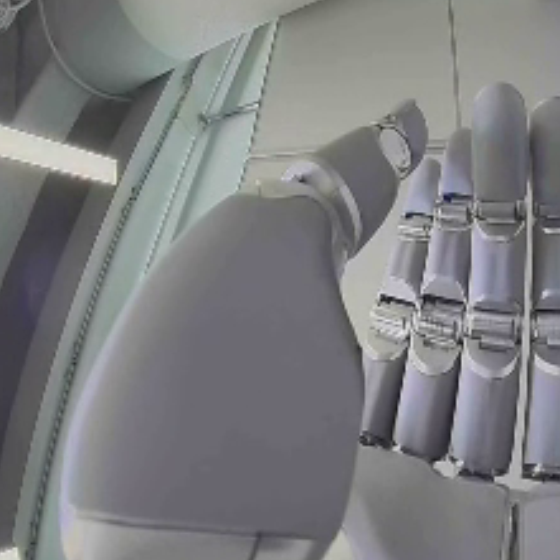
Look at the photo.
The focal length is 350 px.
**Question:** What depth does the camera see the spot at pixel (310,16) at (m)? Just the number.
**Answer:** 1.57

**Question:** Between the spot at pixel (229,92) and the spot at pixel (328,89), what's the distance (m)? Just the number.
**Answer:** 0.95

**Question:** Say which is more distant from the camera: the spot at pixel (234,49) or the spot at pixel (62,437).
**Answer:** spot at pixel (234,49)

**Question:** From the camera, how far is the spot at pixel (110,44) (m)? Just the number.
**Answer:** 1.38

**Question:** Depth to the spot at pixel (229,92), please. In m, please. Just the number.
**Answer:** 2.03

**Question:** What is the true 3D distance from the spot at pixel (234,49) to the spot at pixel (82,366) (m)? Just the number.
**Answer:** 1.86

